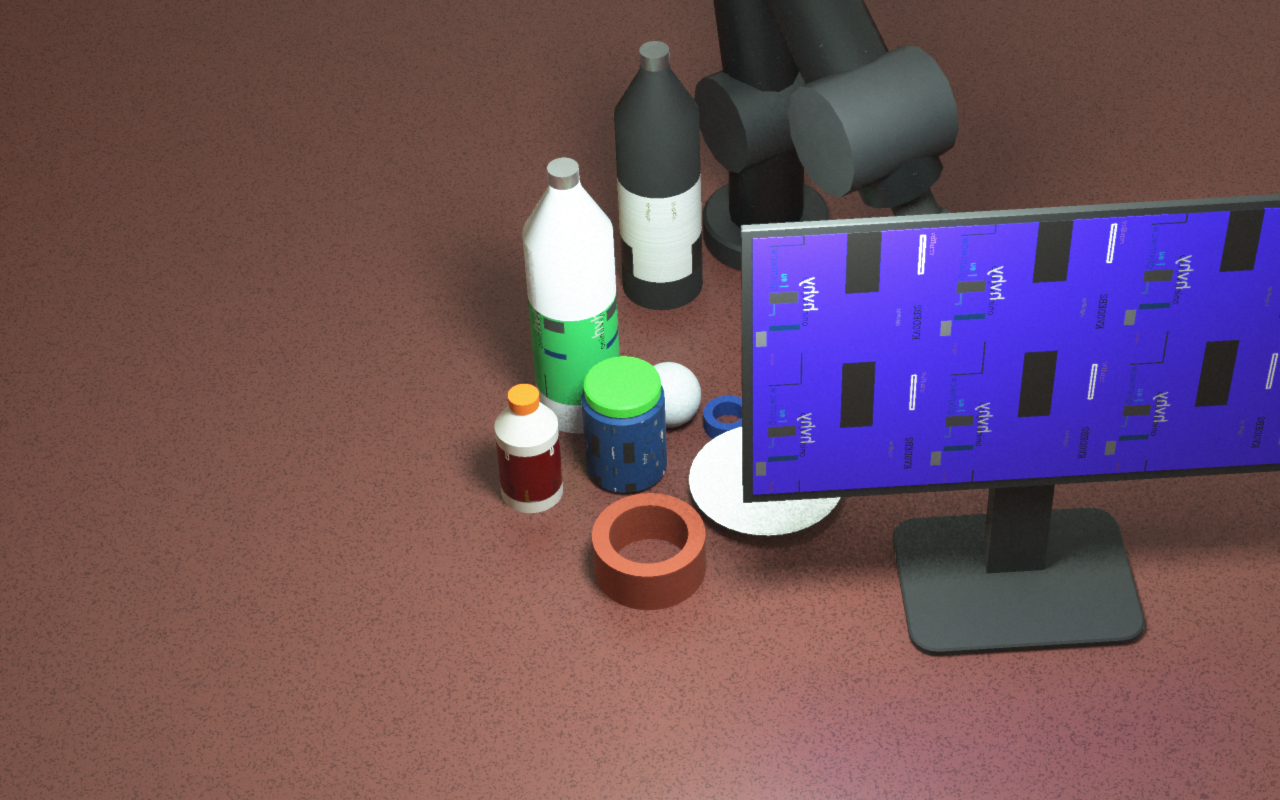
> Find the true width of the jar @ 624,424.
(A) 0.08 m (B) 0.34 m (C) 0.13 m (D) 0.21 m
A
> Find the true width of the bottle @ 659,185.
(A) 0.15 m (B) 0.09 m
B
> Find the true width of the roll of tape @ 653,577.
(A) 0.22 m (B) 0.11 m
B
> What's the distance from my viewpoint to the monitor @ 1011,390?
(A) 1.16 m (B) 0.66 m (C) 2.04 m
C
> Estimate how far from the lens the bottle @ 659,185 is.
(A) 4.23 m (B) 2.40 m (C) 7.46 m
B
